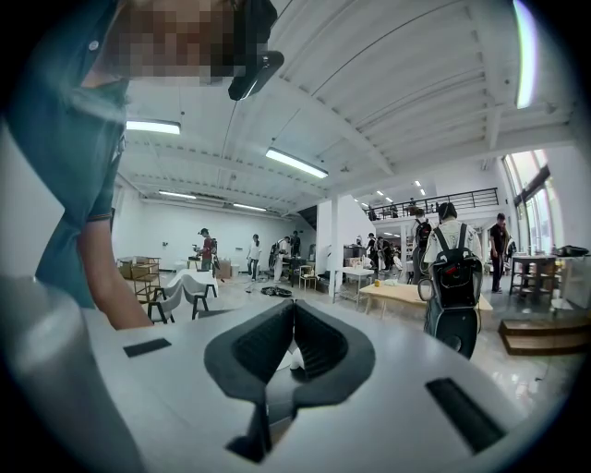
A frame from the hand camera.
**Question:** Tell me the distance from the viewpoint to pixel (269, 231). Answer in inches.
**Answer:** 217.6 in.

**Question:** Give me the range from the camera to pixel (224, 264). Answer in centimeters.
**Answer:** Somewhere near 441.9 cm.

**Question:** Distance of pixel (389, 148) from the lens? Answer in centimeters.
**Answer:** I'd say 180.0 cm.

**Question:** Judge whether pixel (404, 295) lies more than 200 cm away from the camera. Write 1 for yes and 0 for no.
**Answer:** 0

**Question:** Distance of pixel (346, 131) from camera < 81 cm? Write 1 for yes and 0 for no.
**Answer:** 0

